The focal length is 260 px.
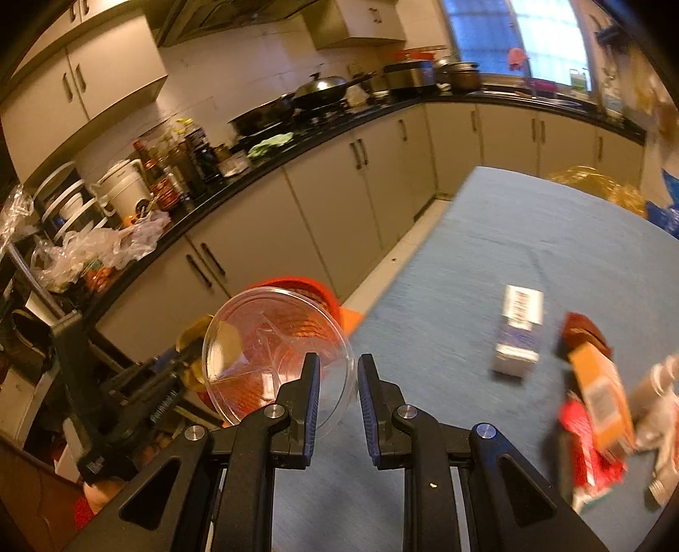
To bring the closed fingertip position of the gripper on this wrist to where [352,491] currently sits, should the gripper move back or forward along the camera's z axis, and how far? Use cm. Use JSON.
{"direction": "forward", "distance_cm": 3.1}

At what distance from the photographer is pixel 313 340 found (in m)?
0.140

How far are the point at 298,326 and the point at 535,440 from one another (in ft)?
0.683

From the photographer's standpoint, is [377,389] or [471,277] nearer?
[377,389]

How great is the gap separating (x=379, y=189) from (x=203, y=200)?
85.3 cm

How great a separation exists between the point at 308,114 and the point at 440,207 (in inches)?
42.47

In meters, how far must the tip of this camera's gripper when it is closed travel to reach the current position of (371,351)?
0.124

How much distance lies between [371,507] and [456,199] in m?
0.444

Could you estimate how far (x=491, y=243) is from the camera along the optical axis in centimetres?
29.8

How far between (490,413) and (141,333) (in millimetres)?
821

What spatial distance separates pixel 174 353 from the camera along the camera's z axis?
8.49 inches

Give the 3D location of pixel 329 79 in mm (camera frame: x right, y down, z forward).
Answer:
(-26, -1080, 990)

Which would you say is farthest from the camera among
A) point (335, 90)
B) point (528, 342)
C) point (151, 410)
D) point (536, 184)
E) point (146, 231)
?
point (335, 90)

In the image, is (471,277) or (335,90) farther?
(335,90)

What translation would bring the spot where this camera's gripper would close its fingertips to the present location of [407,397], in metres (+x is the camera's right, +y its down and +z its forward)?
(0.061, 0.053, 0.075)

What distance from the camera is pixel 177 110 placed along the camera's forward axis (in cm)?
79.9

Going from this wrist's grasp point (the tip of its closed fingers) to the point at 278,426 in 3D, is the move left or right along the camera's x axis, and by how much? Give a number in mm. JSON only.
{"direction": "left", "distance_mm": 18}

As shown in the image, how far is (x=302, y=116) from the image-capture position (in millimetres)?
1023

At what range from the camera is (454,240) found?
0.321m

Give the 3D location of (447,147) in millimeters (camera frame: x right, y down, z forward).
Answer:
(722, -927, 1366)

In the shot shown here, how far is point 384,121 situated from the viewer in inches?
41.72

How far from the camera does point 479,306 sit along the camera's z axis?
242 mm

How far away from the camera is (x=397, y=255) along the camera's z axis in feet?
4.699

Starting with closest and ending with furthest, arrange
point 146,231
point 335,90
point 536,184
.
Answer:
point 536,184
point 146,231
point 335,90

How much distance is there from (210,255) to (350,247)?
0.661 m

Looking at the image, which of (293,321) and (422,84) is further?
(422,84)

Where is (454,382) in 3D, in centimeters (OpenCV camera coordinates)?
(10.4, 7.8, 20.0)
